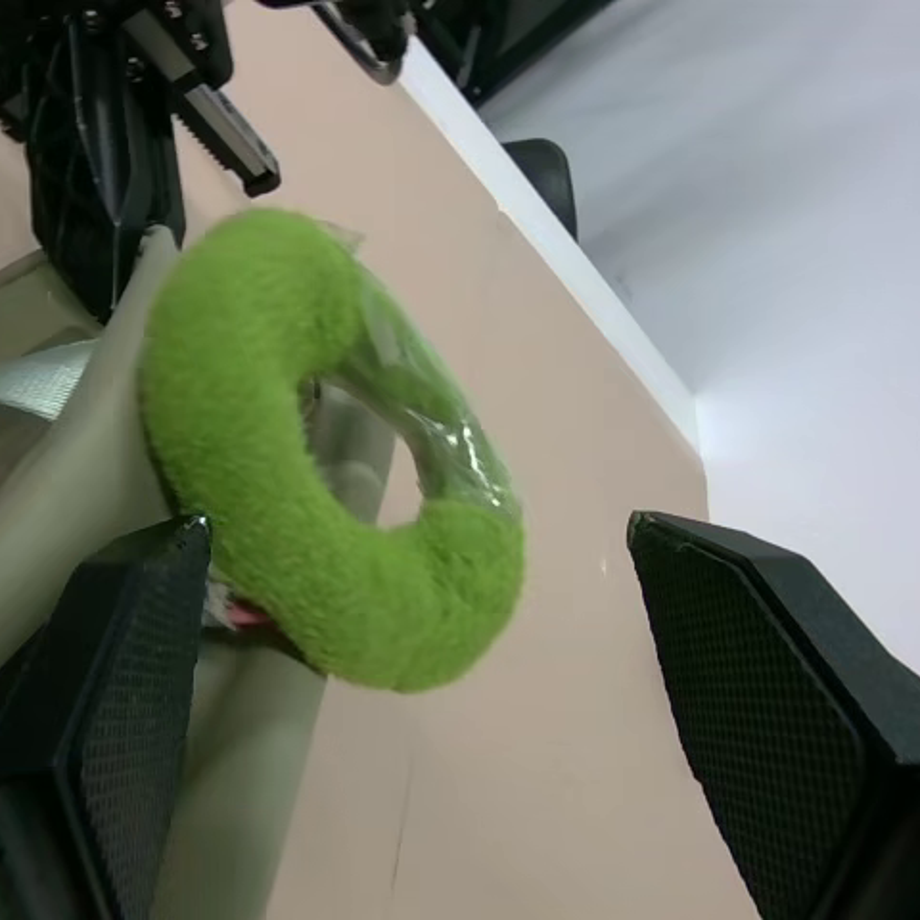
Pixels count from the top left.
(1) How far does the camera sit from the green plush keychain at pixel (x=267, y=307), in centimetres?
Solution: The depth is 11.3 centimetres.
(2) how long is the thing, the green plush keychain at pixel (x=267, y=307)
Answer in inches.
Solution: It measures roughly 3.1 inches.
